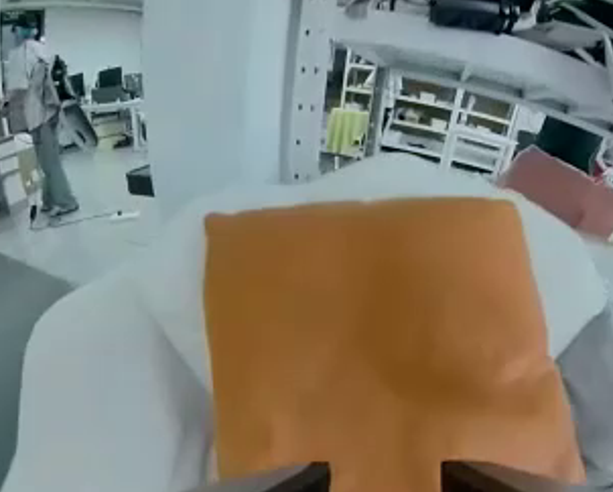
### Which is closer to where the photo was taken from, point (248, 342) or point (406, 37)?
point (248, 342)

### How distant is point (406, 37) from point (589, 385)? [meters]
0.554

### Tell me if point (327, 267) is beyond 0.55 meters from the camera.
no

